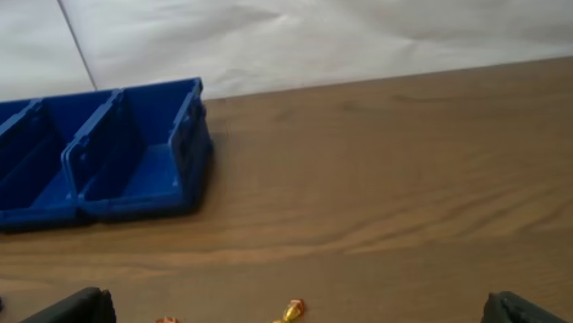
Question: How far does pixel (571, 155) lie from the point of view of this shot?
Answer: about 38.9 centimetres

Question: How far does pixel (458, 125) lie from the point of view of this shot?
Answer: about 46.2 centimetres

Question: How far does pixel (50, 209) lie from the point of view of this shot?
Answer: about 37.7 centimetres

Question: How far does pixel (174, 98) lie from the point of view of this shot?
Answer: about 47.2 centimetres

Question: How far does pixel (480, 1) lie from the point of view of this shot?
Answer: about 52.4 centimetres

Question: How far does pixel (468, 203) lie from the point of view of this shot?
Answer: about 35.1 centimetres

